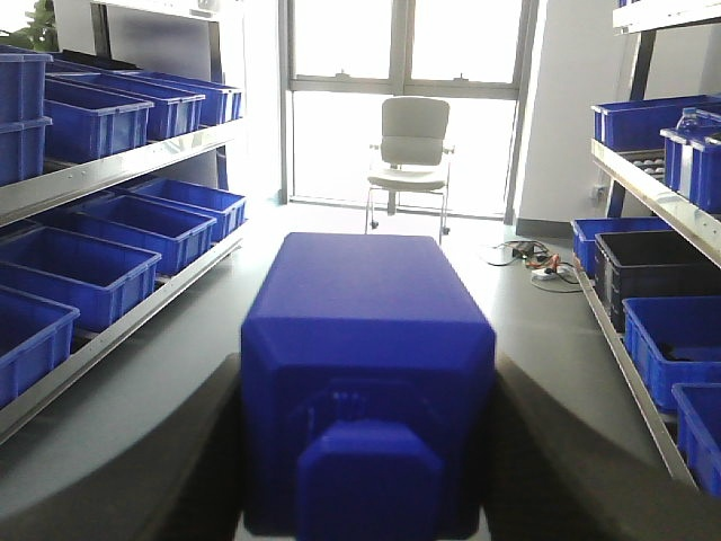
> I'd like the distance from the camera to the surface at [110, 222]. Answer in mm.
Around 2193 millimetres.
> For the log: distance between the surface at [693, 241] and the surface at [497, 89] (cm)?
Close to 264.7 centimetres.
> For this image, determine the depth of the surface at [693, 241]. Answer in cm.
I'd estimate 131.6 centimetres.
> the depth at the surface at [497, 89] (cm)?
Estimated at 373.6 centimetres.
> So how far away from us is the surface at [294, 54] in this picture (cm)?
Looks like 398.7 centimetres.
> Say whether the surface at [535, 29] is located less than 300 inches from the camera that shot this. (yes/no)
Yes
